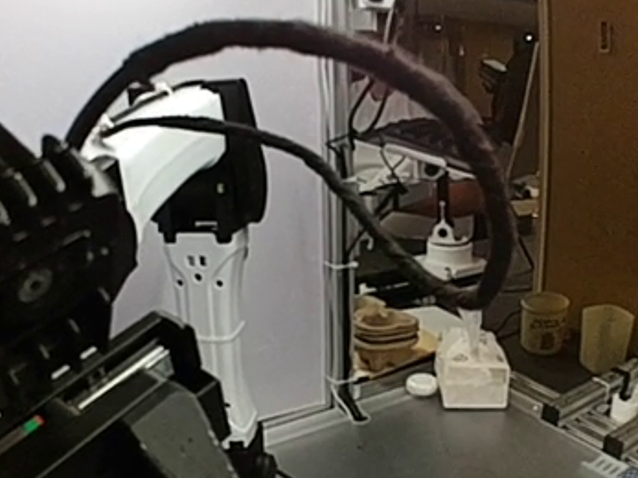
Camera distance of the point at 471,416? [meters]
0.834

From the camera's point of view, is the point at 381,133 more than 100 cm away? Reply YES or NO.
NO

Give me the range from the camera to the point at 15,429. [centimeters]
13.3

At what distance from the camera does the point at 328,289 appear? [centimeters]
84.9

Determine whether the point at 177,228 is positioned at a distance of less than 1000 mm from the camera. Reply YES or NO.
YES

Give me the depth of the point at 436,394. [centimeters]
89.8

